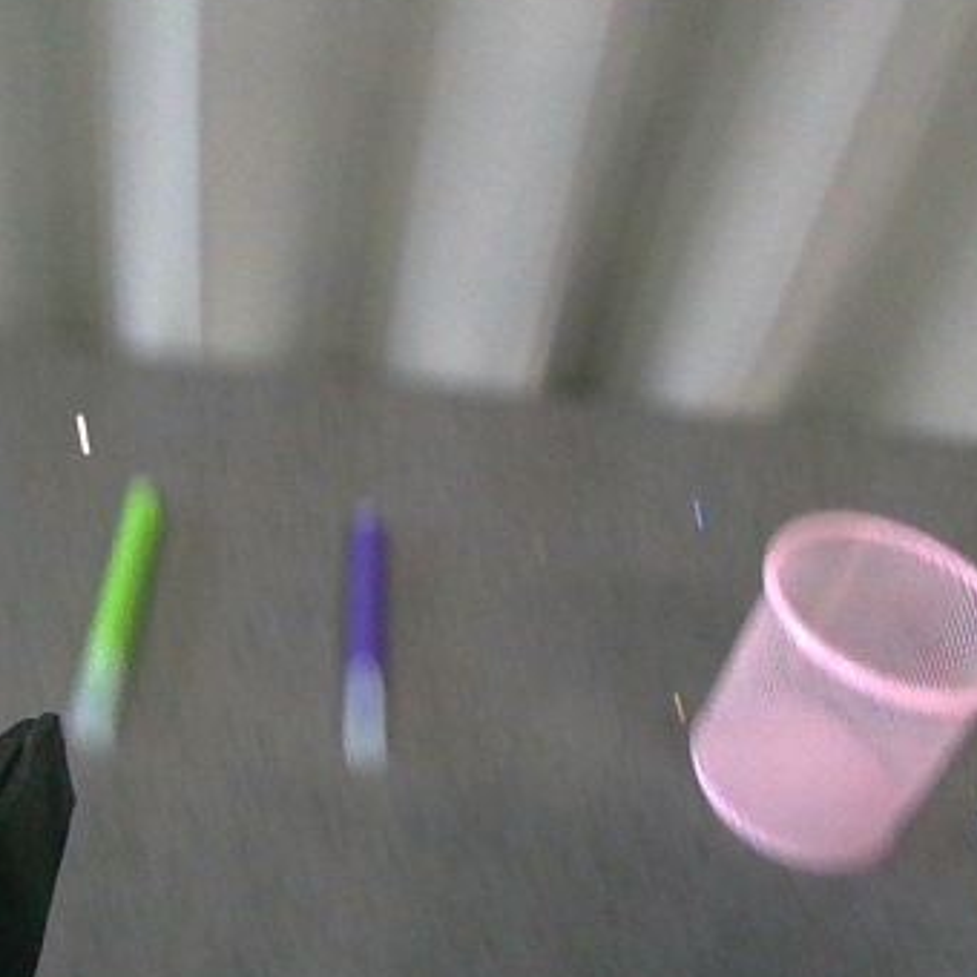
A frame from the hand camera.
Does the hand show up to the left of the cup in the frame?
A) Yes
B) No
A) Yes
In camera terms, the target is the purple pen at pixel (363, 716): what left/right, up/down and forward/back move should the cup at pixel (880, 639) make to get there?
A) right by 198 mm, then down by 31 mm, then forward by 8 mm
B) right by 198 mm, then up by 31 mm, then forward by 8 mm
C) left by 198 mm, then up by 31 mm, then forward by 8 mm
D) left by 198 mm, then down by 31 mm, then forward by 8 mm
D) left by 198 mm, then down by 31 mm, then forward by 8 mm
